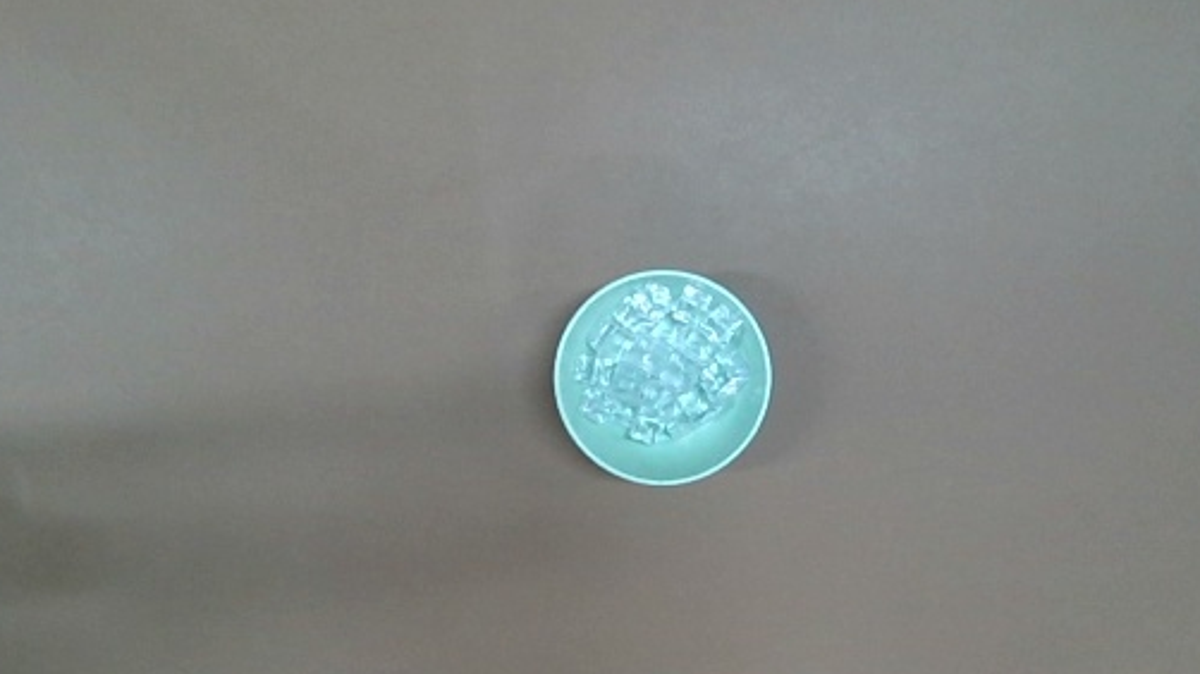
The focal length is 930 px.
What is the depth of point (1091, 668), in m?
0.667
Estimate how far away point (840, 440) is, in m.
0.635
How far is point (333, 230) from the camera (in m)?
0.609
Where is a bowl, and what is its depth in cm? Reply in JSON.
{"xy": [665, 378], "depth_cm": 60.1}
